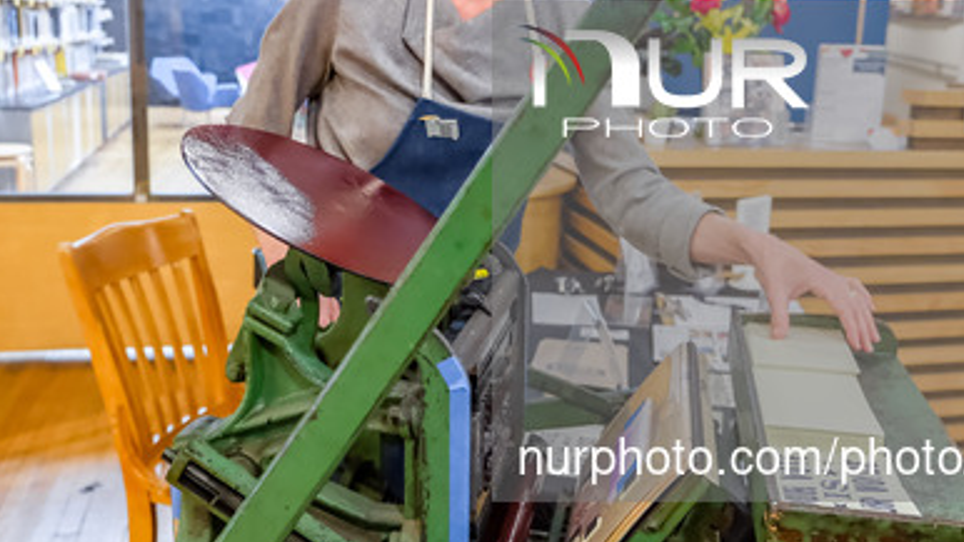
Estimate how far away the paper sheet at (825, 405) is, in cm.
84.3
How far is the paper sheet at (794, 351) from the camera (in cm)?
88.3
